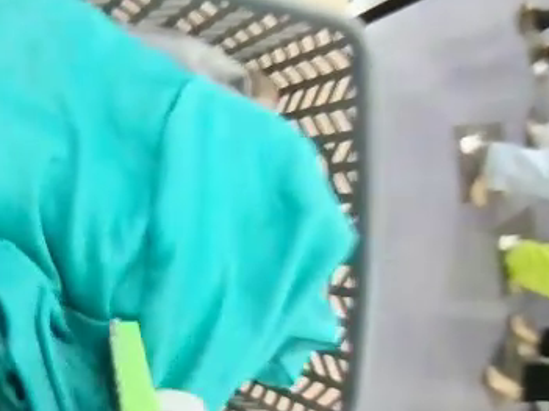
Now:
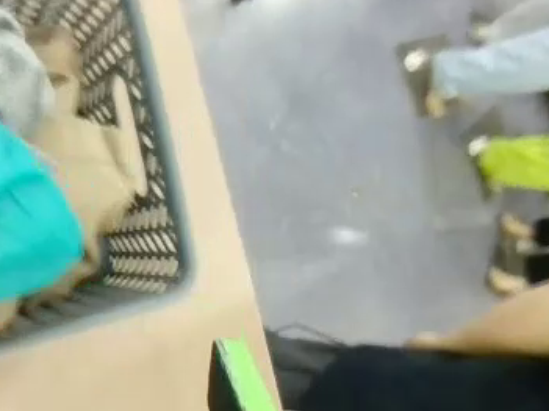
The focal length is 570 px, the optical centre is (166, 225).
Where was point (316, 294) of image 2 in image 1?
hidden
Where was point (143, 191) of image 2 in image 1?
hidden
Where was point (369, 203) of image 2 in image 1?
[395, 277]
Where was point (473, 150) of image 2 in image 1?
[502, 245]
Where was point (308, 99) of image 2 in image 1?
hidden
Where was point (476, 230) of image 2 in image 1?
[485, 324]
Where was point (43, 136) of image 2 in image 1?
hidden
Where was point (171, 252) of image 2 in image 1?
[337, 378]
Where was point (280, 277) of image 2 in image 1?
hidden
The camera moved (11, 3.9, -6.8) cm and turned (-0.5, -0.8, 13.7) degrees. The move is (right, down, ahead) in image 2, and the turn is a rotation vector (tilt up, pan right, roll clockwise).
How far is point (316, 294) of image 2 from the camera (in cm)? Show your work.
Match in image 1: hidden, so can't triangulate
Estimated depth ≈ 162.8 cm
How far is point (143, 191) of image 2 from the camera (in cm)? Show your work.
Match in image 1: hidden, so can't triangulate
Estimated depth ≈ 37.4 cm
